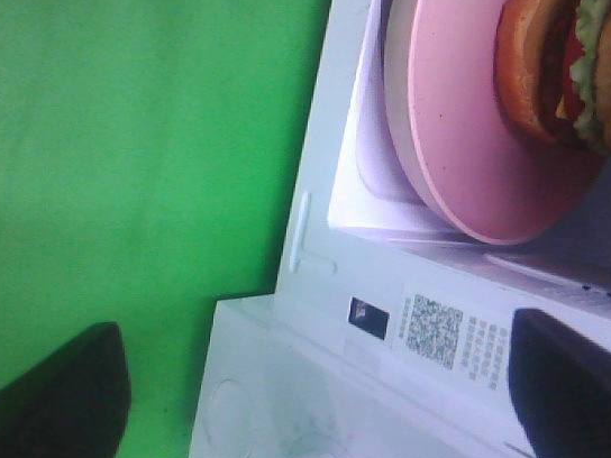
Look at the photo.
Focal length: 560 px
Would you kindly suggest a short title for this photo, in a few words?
Pink plate beside a green surface
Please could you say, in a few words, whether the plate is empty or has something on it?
It has something on it
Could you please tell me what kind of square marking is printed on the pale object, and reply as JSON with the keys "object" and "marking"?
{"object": "pale object", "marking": "QR-style code"}
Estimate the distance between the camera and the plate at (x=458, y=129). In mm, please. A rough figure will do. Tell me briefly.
Approximately 297 mm.
